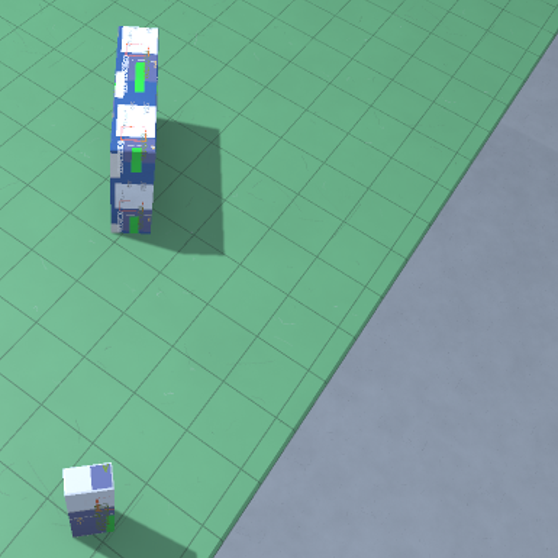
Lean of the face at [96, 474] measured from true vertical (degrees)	90
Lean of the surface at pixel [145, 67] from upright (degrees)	90
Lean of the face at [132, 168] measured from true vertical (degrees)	0
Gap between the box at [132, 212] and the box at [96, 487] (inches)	7.8
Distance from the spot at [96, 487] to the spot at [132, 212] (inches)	8.7
